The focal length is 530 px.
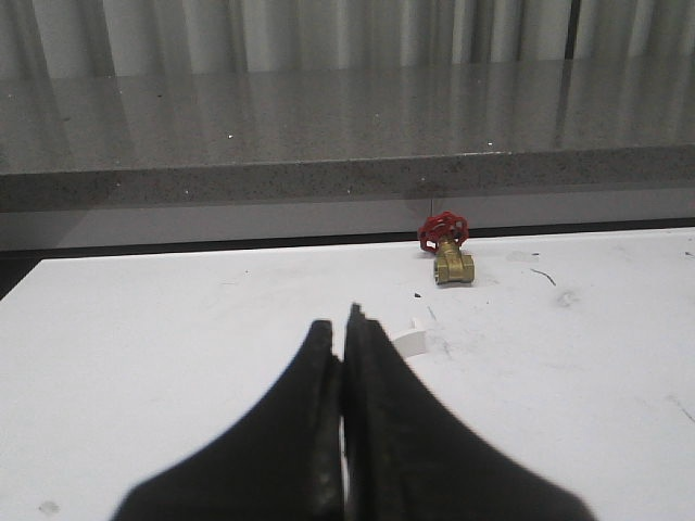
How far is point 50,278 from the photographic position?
0.538 meters

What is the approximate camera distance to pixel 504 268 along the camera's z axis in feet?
1.716

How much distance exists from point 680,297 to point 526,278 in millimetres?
126

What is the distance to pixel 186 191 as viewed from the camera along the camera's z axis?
0.558m

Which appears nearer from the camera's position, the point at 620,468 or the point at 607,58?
the point at 620,468

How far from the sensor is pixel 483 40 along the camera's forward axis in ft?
3.794

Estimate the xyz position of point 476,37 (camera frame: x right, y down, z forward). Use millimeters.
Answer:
(275, -428, 1152)

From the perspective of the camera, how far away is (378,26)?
3.771 ft

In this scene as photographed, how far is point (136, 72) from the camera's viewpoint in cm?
113.3

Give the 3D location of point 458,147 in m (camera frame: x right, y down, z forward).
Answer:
(0.119, -0.096, 0.574)

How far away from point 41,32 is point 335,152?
86.0 centimetres

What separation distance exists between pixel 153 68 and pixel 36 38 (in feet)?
0.810

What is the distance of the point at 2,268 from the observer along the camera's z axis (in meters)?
0.570

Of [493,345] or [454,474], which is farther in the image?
[493,345]

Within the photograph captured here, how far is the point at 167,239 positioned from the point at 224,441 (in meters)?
0.546

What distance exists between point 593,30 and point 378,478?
50.14 inches

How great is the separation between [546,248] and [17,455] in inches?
19.16

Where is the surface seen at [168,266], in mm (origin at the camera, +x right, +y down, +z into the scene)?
(-185, 31, 551)

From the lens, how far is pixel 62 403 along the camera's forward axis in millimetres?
372

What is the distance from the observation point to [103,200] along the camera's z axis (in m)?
0.561

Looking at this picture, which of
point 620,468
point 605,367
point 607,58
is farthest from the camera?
point 607,58

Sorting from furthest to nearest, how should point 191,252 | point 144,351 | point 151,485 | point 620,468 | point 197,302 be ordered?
point 191,252, point 197,302, point 144,351, point 620,468, point 151,485

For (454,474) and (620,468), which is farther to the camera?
(620,468)
